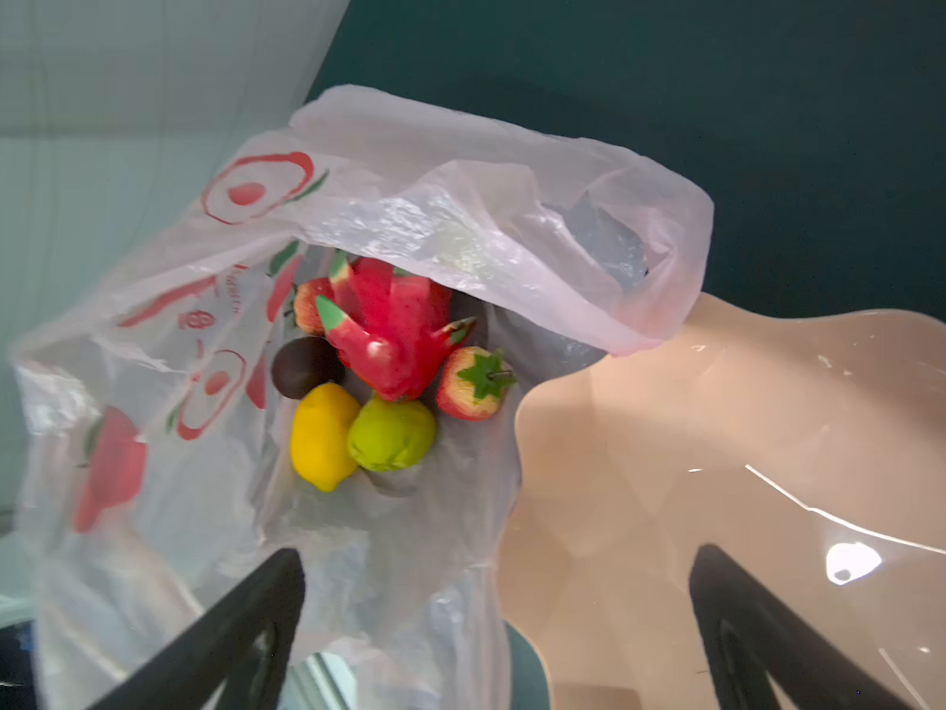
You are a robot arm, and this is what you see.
Query: Which side of the lemon do I put my fingers on to slide it farther from the gripper, right or left, in the camera view?
Result: right
Query: If the arm carries something sideways from the strawberry at (472,383) to the lemon, which direction does it move across the picture, left or right?
Result: left
